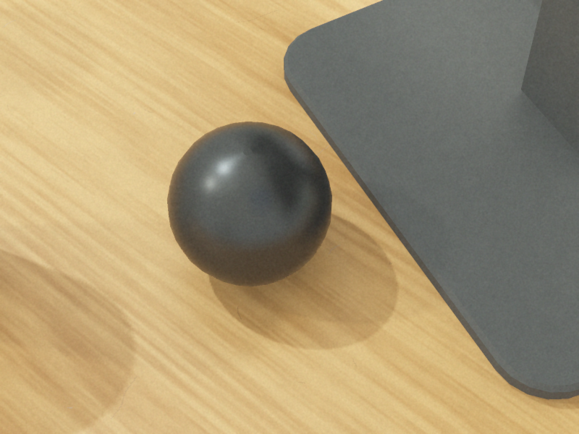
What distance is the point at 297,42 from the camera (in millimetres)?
562

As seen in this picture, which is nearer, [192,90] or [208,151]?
[208,151]

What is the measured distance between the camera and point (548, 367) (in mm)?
461

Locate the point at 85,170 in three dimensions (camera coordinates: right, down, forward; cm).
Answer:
(-9.2, -2.1, 53.0)

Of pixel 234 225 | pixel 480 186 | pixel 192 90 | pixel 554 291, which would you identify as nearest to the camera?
pixel 234 225

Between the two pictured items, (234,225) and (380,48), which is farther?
(380,48)

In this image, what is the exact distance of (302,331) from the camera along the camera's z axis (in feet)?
1.58

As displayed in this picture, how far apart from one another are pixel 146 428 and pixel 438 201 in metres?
0.16

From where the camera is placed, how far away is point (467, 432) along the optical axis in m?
0.46

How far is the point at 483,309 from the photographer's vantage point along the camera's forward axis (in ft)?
1.56

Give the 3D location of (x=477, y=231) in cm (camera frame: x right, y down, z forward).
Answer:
(7.9, 0.6, 49.9)

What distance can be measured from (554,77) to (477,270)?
0.10 m

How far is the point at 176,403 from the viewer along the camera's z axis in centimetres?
46.3

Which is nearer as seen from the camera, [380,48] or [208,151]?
[208,151]

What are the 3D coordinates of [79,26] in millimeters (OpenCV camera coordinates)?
(-104, -94, 582)

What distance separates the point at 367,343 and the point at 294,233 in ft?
0.20

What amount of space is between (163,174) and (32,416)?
12.7 centimetres

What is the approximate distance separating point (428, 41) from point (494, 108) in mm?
50

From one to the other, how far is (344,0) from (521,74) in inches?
3.97

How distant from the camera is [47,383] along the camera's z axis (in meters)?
0.47

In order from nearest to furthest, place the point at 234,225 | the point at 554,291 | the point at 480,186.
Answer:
the point at 234,225 < the point at 554,291 < the point at 480,186

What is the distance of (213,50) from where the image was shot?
1.879 feet

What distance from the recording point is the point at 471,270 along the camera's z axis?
19.17 inches
